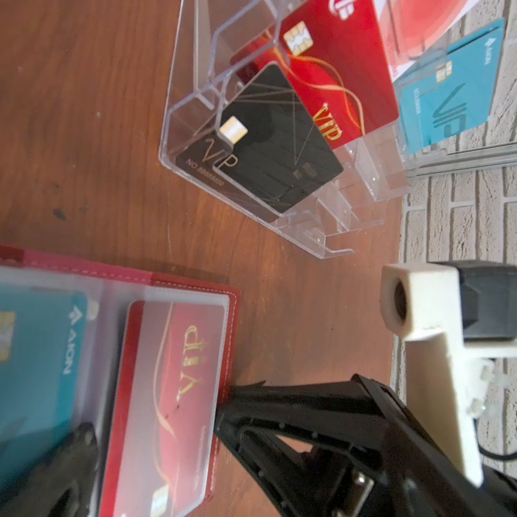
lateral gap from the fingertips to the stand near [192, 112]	1.8 cm left
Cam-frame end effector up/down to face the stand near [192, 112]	Up
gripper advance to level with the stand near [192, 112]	7.0 cm
